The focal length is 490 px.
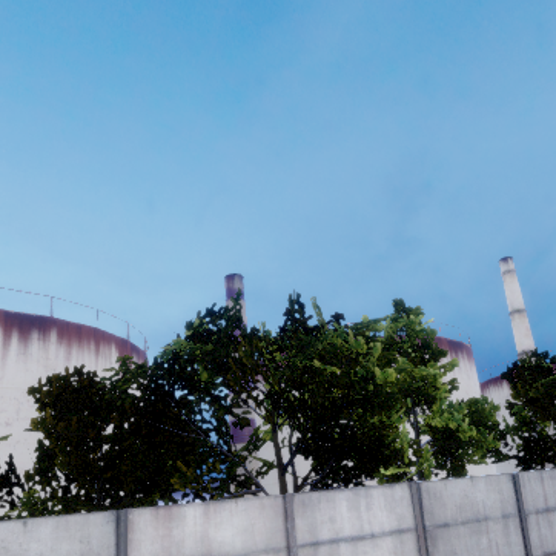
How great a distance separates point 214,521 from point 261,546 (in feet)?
3.21

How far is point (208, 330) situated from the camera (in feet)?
45.2

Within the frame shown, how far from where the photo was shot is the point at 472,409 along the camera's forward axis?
59.1ft

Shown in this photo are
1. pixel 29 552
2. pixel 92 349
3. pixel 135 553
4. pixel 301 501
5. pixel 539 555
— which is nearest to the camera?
pixel 29 552

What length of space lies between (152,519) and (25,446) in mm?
64561

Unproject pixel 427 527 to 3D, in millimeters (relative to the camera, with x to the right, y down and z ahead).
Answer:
(3096, 5174, 9303)

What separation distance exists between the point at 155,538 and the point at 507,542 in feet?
25.2

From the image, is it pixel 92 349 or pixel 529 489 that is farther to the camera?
pixel 92 349

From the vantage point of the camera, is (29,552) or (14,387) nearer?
(29,552)

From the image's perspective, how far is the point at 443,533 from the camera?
9381 millimetres

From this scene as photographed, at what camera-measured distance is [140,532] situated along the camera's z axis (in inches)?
294

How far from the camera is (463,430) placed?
16.9 metres

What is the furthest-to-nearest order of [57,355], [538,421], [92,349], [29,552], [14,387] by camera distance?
[92,349], [57,355], [14,387], [538,421], [29,552]

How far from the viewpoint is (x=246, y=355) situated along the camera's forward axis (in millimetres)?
10636

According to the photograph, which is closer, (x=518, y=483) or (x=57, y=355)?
(x=518, y=483)

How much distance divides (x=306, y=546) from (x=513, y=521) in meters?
5.23

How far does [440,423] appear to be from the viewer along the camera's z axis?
17703 mm

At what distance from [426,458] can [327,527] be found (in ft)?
30.3

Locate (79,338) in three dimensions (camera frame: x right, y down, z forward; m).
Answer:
(-28.91, 9.61, 73.01)

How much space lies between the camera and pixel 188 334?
13.9 m

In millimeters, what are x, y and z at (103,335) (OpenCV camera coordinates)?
(-26740, 9663, 77004)

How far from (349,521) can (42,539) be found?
17.4ft

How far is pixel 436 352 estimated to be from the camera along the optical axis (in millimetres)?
18216
